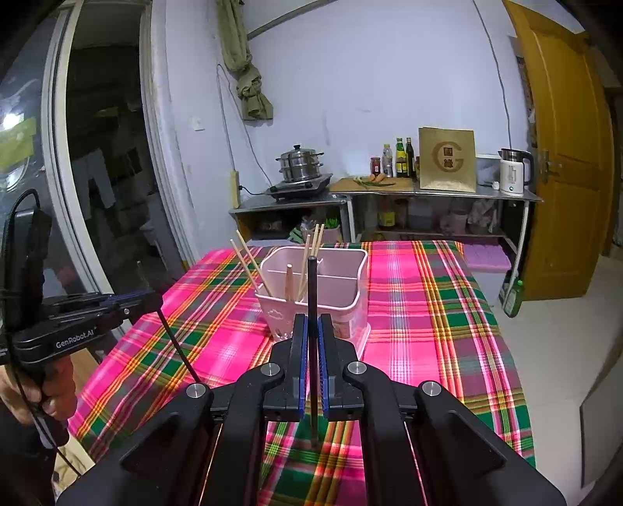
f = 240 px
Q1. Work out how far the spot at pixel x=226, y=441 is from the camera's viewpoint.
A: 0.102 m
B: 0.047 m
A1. B: 0.047 m

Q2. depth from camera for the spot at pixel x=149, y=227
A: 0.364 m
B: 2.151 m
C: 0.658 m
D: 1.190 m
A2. B: 2.151 m

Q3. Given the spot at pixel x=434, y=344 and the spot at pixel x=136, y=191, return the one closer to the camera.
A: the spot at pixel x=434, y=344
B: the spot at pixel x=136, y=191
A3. A: the spot at pixel x=434, y=344

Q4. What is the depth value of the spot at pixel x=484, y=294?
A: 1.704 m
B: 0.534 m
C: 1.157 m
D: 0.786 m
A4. C: 1.157 m

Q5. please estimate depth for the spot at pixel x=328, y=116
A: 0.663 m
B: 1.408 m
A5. B: 1.408 m

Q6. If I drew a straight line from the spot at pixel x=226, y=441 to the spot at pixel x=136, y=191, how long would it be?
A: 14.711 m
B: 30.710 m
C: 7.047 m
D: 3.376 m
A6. D: 3.376 m

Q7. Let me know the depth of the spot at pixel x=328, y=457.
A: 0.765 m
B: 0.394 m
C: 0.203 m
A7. C: 0.203 m

